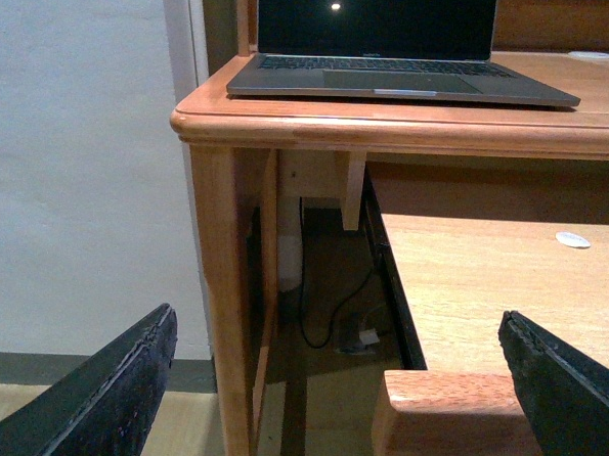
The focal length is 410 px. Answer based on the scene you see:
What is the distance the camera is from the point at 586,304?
26.0 cm

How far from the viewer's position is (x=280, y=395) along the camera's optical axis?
36.76 inches

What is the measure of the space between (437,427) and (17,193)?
742mm

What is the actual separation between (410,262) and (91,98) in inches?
21.24

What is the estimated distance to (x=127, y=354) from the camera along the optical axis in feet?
0.255

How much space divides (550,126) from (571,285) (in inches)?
4.99

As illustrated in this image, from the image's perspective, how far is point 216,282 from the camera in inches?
16.15

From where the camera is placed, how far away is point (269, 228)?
87.4 cm

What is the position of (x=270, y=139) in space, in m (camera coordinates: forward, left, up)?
(0.316, 0.026, 0.068)

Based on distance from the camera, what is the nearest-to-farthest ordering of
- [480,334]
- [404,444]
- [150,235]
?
[404,444] → [480,334] → [150,235]

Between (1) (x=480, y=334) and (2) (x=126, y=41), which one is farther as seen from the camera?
(2) (x=126, y=41)

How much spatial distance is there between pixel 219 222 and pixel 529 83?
1.087ft

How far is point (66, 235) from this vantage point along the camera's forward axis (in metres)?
0.709

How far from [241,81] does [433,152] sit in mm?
180

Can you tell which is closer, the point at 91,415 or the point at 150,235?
the point at 91,415

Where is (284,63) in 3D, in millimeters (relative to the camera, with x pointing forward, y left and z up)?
(486, 24, 194)

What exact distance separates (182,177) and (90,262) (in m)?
0.254

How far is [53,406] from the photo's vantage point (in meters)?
0.064

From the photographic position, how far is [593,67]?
1.938ft

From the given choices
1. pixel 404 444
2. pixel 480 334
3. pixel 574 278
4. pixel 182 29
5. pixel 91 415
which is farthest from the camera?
pixel 182 29

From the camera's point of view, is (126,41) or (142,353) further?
(126,41)

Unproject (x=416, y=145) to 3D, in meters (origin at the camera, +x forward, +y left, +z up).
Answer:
(0.320, -0.087, 0.064)

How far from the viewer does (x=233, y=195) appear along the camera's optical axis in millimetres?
362
